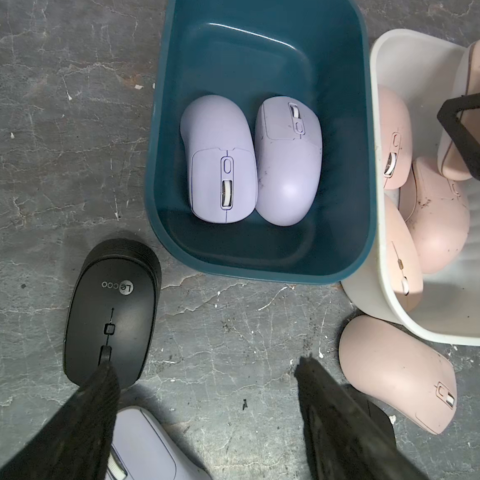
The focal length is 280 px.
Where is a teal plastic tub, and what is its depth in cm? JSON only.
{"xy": [255, 42], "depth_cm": 28.4}
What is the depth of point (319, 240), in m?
0.24
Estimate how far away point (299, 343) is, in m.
0.24
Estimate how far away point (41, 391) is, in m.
0.20
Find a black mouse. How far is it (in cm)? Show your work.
Pixel: (116, 292)
Edge pixels: (70, 306), (154, 321)
Span in pixels = √((154 − 70)² + (321 − 306)²) = 85 px
True span ≈ 5.7 cm
Depth = focal length × true span ÷ span in pixels = 280 × 5.7 ÷ 85 = 18.8 cm
